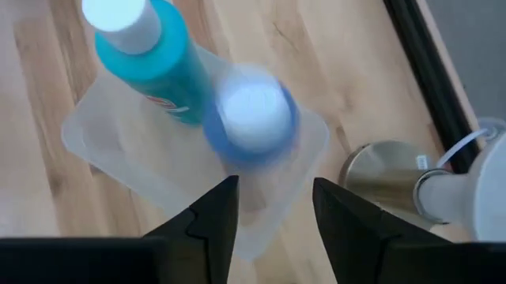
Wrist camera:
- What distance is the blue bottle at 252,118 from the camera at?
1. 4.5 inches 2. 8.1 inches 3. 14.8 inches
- 1
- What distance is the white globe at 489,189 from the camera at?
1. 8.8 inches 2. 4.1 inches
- 2
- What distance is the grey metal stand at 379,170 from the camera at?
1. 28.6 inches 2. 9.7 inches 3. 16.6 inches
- 2
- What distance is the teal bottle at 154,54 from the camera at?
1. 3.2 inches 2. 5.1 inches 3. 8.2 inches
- 2
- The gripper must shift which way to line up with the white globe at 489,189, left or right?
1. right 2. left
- 1
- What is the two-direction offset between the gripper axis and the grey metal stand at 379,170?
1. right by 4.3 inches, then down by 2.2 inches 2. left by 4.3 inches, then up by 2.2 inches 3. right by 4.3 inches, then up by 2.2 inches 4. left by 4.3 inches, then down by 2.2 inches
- 1
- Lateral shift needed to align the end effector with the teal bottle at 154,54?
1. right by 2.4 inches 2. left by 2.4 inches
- 2
